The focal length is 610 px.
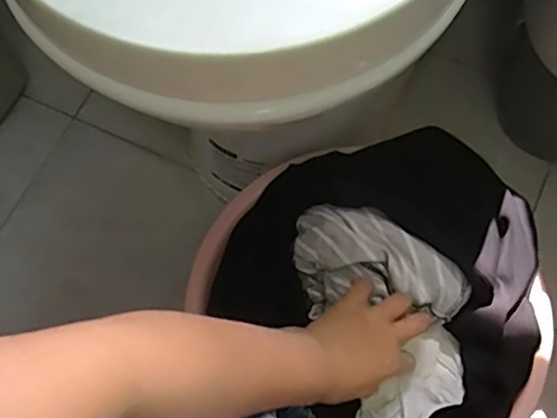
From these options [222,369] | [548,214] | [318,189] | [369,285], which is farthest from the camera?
[548,214]

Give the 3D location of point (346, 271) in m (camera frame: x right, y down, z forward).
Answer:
(0.062, 0.057, 0.560)

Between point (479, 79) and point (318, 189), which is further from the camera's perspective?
point (479, 79)

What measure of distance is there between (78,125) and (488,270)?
553mm

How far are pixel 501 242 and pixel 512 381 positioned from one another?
13.0 centimetres

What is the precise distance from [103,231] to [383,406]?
42.1 centimetres

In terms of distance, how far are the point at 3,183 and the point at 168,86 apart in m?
0.509

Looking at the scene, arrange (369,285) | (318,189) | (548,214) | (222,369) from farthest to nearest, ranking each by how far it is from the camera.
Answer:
1. (548,214)
2. (318,189)
3. (369,285)
4. (222,369)

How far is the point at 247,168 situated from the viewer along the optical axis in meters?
0.705

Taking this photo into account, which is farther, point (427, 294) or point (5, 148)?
point (5, 148)

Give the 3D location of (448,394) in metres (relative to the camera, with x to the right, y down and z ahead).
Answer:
(0.158, 0.172, 0.566)

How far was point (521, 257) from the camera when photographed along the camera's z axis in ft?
1.935

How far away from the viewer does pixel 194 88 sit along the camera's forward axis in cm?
36.6

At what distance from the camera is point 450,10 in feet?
1.334

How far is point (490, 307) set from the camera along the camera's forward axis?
585mm

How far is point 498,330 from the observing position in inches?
22.70

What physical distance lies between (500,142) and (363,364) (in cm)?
45.6

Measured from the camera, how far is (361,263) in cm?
55.5

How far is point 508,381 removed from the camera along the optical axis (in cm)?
55.8

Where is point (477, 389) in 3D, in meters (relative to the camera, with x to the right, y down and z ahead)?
(0.185, 0.168, 0.565)

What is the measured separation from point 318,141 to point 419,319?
0.828 ft

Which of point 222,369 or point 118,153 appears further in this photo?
point 118,153

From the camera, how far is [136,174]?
0.810 meters
